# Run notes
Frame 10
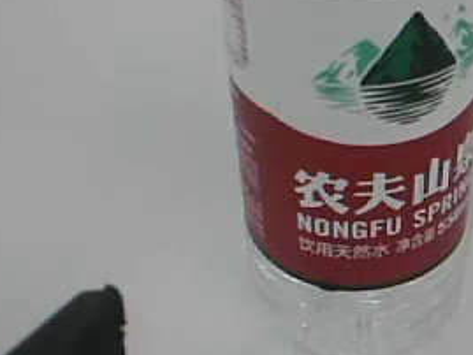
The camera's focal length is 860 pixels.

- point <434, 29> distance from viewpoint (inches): 6.6
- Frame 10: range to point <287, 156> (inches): 7.7
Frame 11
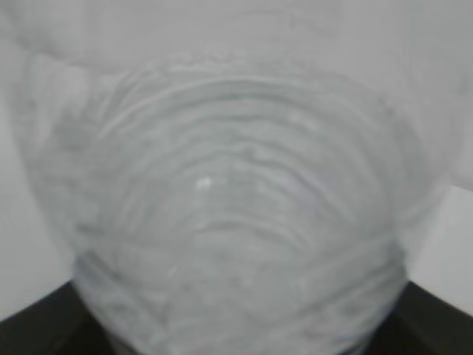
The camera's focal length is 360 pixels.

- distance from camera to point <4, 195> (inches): 12.9
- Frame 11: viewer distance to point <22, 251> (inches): 11.3
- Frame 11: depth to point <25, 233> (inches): 11.8
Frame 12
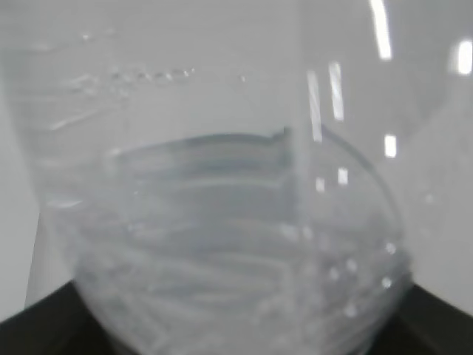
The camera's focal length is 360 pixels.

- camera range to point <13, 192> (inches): 16.0
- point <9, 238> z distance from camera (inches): 15.4
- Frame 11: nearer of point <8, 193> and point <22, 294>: point <22, 294>
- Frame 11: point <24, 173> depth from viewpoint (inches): 13.9
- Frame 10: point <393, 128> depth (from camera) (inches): 7.2
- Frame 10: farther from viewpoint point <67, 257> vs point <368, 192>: point <67, 257>
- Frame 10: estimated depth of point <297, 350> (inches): 9.8
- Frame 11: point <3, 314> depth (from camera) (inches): 9.7
